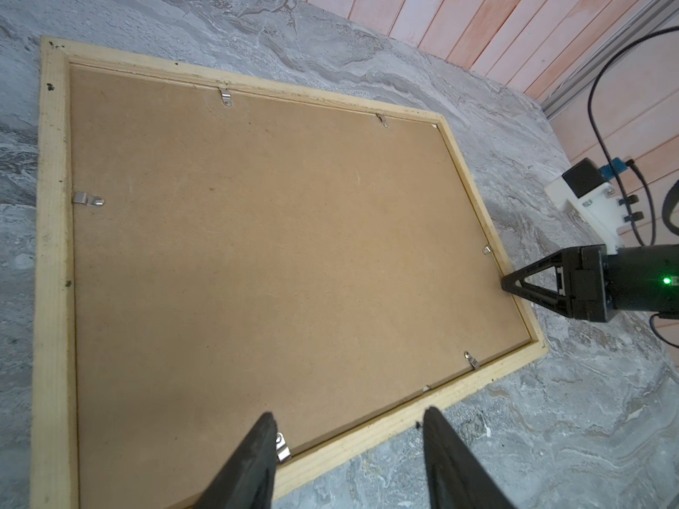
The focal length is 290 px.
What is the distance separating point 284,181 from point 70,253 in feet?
0.530

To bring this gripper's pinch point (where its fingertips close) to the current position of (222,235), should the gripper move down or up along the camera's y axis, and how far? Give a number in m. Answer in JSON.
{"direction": "up", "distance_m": 0.067}

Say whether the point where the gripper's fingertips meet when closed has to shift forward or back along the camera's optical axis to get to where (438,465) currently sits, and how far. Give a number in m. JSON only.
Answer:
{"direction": "back", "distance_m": 0.018}

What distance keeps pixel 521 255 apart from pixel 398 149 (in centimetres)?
23.2

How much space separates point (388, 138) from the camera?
371mm

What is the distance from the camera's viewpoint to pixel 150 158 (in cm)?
23.4

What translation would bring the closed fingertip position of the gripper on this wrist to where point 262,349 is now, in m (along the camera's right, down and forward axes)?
(-0.059, 0.013, 0.119)

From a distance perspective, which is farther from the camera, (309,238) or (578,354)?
(578,354)

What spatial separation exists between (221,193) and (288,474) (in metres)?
0.204

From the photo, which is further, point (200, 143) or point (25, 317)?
point (200, 143)

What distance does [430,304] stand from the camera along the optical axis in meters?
0.293

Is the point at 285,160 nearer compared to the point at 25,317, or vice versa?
the point at 25,317

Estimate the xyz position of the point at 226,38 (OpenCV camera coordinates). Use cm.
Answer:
(-12.7, -22.8, 33.4)

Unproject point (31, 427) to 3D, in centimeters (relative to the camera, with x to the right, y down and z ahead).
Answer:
(-16.8, 8.8, 15.8)

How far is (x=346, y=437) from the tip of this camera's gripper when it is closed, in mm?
136

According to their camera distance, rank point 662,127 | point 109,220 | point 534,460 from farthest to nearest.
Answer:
point 662,127
point 534,460
point 109,220

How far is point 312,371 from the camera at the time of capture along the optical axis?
0.219 meters

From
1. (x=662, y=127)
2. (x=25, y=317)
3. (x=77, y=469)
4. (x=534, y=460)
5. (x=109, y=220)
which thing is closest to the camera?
(x=77, y=469)

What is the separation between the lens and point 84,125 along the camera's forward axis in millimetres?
224

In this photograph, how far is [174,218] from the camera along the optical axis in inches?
8.77

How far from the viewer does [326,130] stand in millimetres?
329

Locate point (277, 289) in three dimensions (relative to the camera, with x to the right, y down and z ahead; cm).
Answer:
(-5.0, 2.7, 23.3)

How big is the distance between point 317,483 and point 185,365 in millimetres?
120

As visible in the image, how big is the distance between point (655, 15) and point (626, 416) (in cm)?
69.0

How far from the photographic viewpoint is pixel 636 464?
1.112 feet

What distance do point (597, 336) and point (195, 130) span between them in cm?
58.0

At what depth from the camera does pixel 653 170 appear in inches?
21.83
